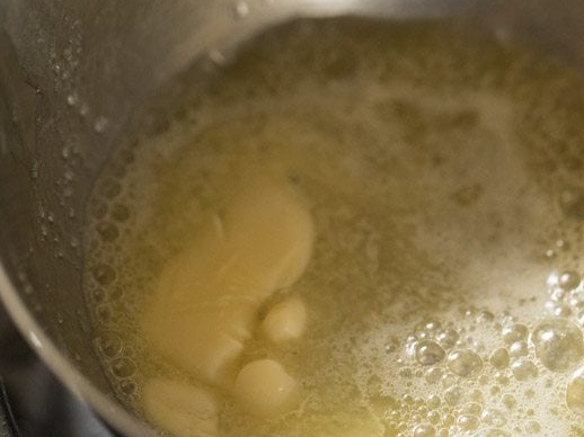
Relative to the camera, the melting butter sits at a depth of 36 cm.
The camera sees the butter chunk at [227, 279] at a depth of 36 cm.
The camera is separated from the spot at pixel [327, 189] by 38 cm.
The spot at pixel [121, 215] lies at roughly 37 cm from the camera.
From the melting butter at [396, 270] to the spot at pixel [308, 95] it is 6 cm.
The spot at pixel [308, 95] appears at a camera distance of 40 cm.
